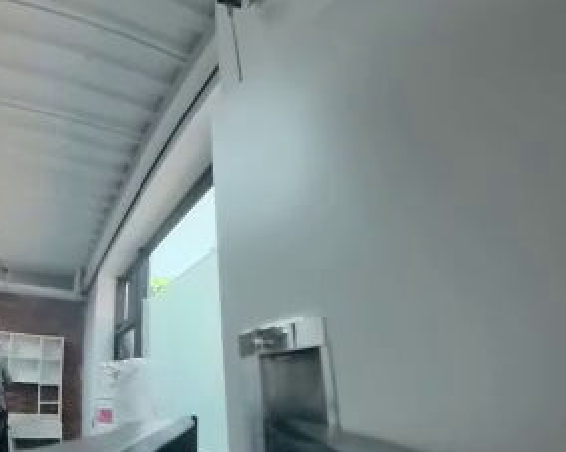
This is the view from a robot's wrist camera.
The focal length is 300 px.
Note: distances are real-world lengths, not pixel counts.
[request] Between the spot at [28, 431] and the spot at [343, 281], what's the distance? Round it.
[reply] 14ft.
[request] Which sits closer to the camera, the spot at [72, 297] or the spot at [403, 313], in this frame?
[reply] The spot at [403, 313].
[request] Distance, the spot at [403, 313] to the spot at [60, 212]? Round it.
[reply] 10ft.
[request] What is the distance between the camera and the spot at [142, 18]? Round it.
[reply] 4ft.
[request] How far is the spot at [72, 297] located from the spot at [142, 18]? Round it.
[reply] 12ft.
[request] Now determine: the spot at [343, 281] or the spot at [60, 212], which is farther from the camera?
[reply] The spot at [60, 212].
[request] Which is further off, the spot at [335, 379] or the spot at [28, 431]?
[reply] The spot at [28, 431].
